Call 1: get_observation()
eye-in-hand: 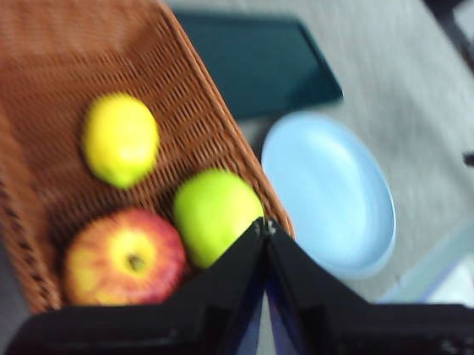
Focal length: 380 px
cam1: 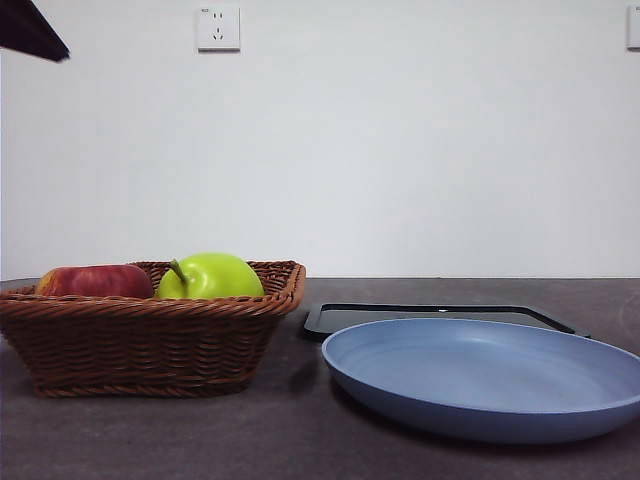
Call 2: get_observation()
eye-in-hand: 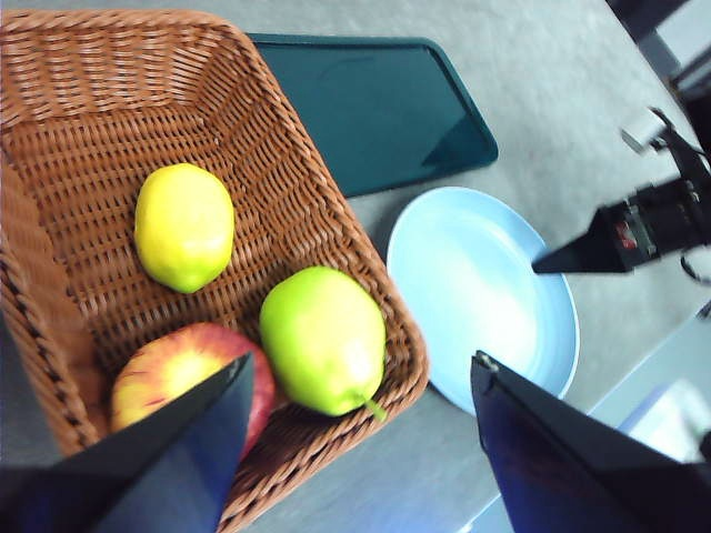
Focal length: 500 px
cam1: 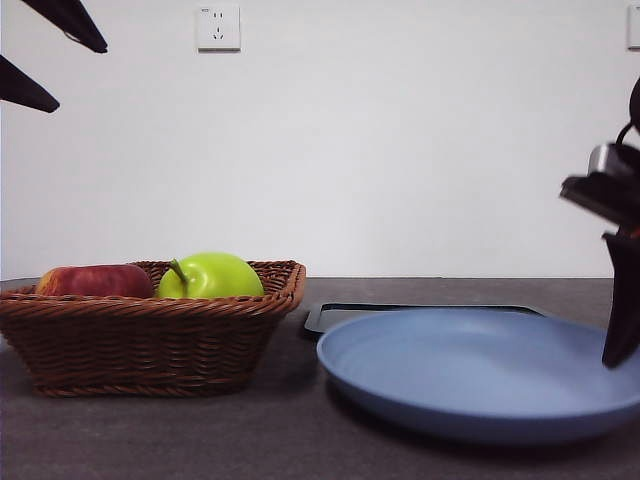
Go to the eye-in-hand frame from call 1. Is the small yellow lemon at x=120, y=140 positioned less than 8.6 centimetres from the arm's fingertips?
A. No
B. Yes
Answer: A
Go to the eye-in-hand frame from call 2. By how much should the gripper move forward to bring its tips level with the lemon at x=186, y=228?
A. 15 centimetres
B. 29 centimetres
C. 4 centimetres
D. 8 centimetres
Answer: A
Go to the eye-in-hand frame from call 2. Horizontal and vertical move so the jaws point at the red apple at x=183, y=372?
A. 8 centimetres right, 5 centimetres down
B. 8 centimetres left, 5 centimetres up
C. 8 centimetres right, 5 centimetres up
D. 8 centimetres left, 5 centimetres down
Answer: D
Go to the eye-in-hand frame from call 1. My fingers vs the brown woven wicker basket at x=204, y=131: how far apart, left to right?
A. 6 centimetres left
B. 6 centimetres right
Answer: A
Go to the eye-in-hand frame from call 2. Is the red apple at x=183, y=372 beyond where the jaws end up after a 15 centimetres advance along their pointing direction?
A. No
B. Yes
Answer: A
